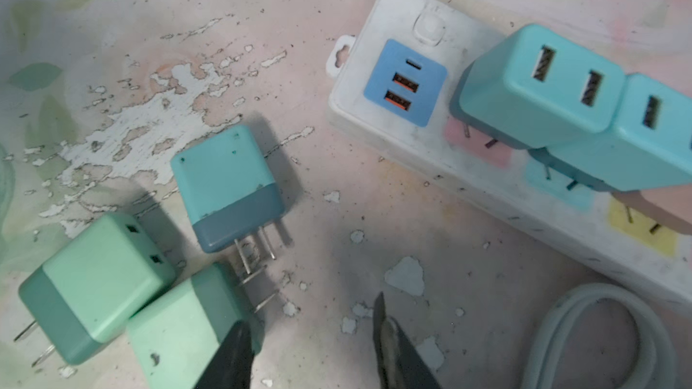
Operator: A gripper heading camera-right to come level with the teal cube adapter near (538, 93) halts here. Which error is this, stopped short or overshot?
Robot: Stopped short
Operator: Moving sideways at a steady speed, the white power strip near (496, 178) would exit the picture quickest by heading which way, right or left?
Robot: Right
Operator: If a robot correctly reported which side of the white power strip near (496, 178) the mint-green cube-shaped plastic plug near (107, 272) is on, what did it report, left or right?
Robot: Left
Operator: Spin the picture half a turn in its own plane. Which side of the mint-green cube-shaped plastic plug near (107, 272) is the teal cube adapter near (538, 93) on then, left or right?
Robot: Left
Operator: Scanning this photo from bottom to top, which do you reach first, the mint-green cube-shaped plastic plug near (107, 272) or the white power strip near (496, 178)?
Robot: The mint-green cube-shaped plastic plug
